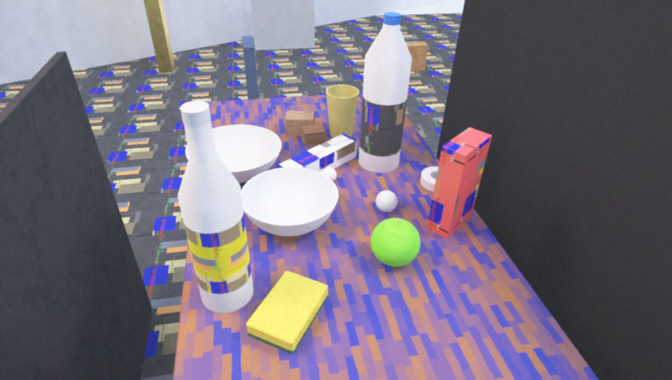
> Nearer to camera: the block @ <312, 134>, or the bowl @ <289, 200>?
[A] the block
[B] the bowl
B
> The box @ <325, 154> — depth?
[A] 35.5 inches
[B] 50.5 inches
A
> Determine whether the ball @ <386, 201> is located at a distance greater than 80 inches from the camera.
[A] Yes
[B] No
B
> camera to pixel <253, 136> distance pls
[A] 20.2 inches
[B] 38.1 inches
B
> How far from the camera would you say pixel <454, 239> is?
[A] 30.2 inches
[B] 17.6 inches
A
> Report the point-to-point distance between the ball @ <386, 201> and pixel <454, 239>.
[A] 8.3 inches
[B] 12.9 inches
[C] 20.1 inches
[D] 5.4 inches
D
> Pick the nearer of pixel <219, 229> and pixel <449, 186>.
[A] pixel <219, 229>
[B] pixel <449, 186>
A
> How far back from the lens is pixel <202, 303>?
[A] 25.2 inches
[B] 41.4 inches
[C] 67.9 inches
[D] 111.3 inches
A
